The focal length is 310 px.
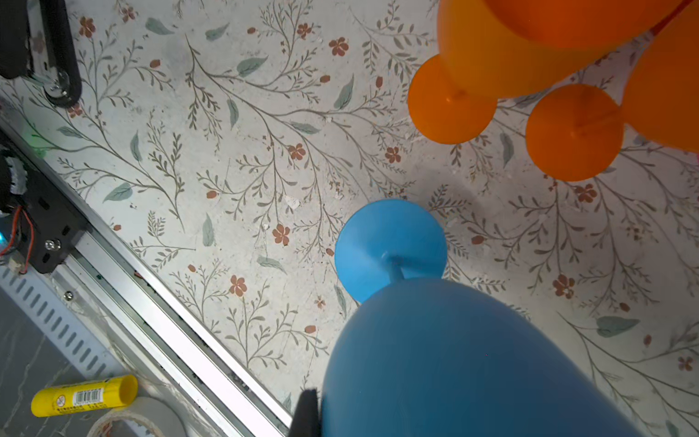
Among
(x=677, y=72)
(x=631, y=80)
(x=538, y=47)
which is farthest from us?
(x=631, y=80)

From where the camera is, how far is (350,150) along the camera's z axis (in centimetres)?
28.6

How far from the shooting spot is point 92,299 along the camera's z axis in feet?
0.951

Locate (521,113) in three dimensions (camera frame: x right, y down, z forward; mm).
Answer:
(146, -84, 283)

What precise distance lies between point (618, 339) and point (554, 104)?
0.193 m

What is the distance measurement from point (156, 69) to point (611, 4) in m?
0.336

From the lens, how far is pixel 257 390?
0.942ft

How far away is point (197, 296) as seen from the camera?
0.289 m

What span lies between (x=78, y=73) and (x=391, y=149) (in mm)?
321

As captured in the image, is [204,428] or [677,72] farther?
[204,428]

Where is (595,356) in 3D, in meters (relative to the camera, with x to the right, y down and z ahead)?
(0.208, 0.111, 0.279)

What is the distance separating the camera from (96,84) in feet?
0.965

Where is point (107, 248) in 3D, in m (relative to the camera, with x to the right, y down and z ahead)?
(-0.251, 0.029, 0.297)

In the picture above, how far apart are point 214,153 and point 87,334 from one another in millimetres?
221

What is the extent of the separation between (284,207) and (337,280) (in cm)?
8.1

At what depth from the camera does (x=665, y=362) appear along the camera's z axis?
277 millimetres

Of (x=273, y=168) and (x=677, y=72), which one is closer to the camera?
(x=677, y=72)

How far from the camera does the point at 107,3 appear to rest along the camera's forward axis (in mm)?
294

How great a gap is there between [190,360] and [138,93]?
0.254 metres

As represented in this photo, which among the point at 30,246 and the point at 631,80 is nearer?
the point at 631,80

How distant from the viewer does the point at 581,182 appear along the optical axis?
0.921 feet

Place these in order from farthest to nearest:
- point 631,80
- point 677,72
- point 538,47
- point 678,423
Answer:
point 678,423, point 631,80, point 677,72, point 538,47

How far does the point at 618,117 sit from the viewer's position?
0.279m
